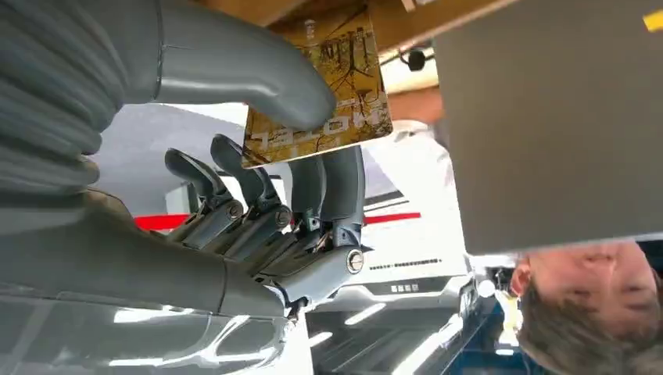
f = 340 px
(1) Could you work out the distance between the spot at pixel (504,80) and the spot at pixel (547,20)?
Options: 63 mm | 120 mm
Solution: 63 mm
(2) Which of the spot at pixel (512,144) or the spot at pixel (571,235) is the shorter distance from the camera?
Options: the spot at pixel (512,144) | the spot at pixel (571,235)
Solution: the spot at pixel (571,235)
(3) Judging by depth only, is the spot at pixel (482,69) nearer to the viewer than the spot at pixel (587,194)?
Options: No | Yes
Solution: No
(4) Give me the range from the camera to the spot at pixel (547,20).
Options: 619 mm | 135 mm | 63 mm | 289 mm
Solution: 289 mm
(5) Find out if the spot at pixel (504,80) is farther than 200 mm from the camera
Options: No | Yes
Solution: Yes
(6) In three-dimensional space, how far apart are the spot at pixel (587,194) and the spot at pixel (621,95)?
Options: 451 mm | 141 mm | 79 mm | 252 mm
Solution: 79 mm
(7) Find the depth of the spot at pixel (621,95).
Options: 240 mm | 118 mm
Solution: 240 mm
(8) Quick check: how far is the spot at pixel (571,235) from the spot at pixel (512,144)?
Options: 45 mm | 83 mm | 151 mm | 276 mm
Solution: 83 mm
